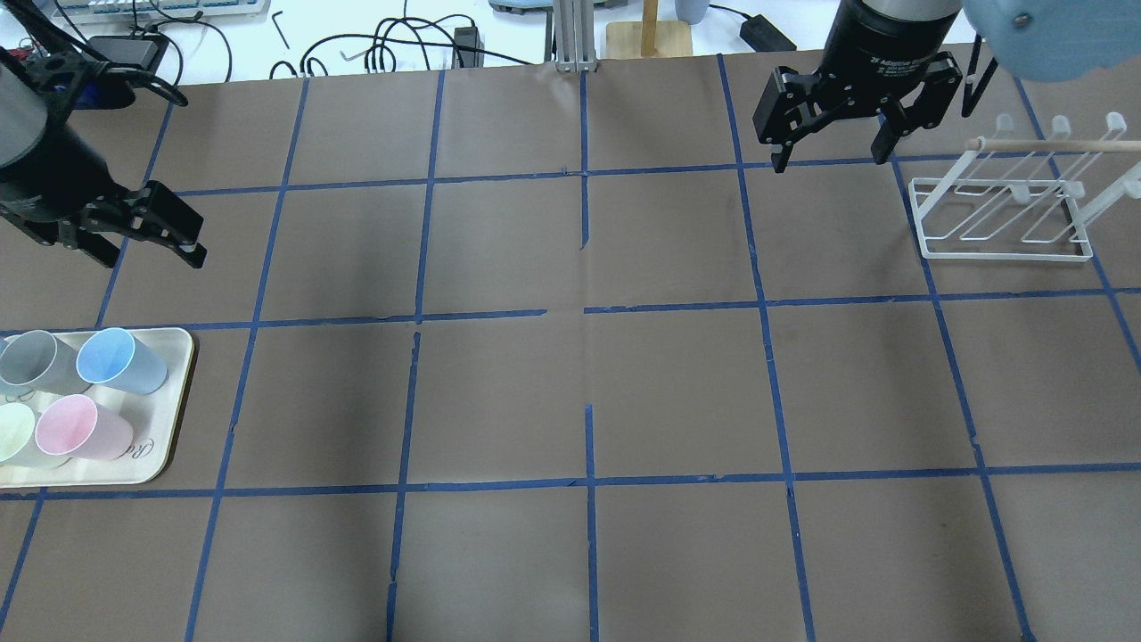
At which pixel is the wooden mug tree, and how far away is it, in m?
(648, 37), 1.144 m
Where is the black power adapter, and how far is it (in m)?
(758, 32), 1.163 m
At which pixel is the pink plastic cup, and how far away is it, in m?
(76, 424), 0.813 m
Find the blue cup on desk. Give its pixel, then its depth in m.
(690, 12), 1.178 m
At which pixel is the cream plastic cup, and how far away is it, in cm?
(20, 447), 76.3 cm
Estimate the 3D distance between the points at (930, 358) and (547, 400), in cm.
51.3
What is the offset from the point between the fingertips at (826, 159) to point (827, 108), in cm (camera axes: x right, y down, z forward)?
-3.1, -2.0, -7.7
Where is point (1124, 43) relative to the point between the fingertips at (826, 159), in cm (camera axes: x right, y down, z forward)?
0.8, 2.7, -30.0
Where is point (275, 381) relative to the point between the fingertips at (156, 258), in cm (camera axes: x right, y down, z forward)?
-1.2, 14.5, 26.6
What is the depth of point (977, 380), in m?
0.813
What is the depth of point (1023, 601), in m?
0.708
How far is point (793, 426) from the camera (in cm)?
80.0
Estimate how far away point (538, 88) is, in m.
1.058
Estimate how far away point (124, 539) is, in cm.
78.7
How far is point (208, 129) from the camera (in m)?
1.067
